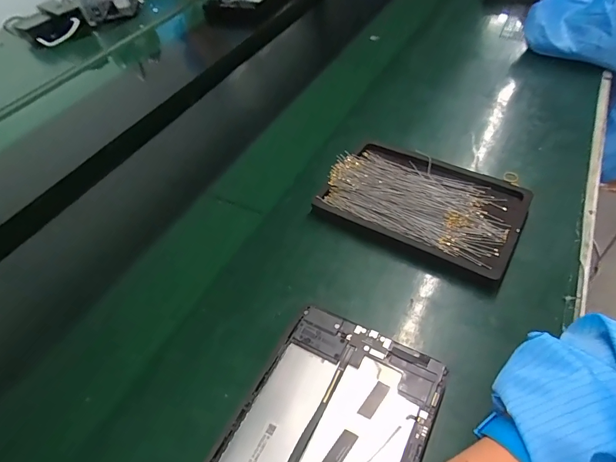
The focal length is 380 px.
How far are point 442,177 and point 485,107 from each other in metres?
0.204

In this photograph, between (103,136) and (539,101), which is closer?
(539,101)

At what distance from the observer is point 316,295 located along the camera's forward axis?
44.2 cm

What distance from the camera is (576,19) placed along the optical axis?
62.4 centimetres

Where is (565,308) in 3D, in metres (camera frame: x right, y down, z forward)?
(0.276, 0.083, 0.390)

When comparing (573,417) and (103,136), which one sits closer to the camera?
(573,417)

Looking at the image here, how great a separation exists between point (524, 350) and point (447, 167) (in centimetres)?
30.4

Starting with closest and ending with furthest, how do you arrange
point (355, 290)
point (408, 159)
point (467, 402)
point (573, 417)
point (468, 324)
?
point (573, 417), point (467, 402), point (468, 324), point (355, 290), point (408, 159)

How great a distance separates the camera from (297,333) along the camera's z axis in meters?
0.383

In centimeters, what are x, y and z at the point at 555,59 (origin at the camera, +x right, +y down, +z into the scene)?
(45.3, -31.3, 66.7)

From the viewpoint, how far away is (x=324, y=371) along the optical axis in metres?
0.355

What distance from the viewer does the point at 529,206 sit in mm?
471

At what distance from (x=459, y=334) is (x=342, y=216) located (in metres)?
0.198

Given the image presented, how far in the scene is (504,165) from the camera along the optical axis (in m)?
0.536

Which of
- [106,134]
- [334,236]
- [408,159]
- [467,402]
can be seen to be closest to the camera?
[467,402]

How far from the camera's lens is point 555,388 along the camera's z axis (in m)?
0.251

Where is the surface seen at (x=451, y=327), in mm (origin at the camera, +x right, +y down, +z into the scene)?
(151, 101, 391)

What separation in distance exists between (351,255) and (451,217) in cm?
13.4

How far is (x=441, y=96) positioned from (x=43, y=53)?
3.204 ft

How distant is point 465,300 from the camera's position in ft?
1.349

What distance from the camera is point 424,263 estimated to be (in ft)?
1.437

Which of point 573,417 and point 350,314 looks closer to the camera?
point 573,417

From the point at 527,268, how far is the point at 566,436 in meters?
0.227
